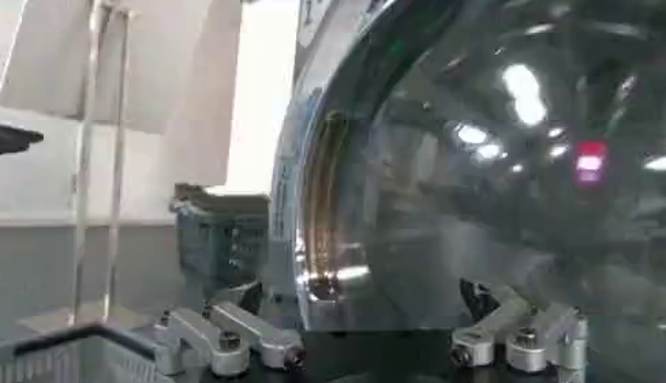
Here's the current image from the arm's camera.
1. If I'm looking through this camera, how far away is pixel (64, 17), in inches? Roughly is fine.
It's about 50 in away.
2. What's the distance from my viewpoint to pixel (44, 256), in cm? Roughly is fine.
225 cm or so.
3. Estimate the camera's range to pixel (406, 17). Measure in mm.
410 mm, roughly.
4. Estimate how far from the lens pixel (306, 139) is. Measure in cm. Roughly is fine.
Roughly 48 cm from the viewpoint.
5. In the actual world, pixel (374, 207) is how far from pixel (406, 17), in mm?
203 mm
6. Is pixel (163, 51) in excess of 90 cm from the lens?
yes
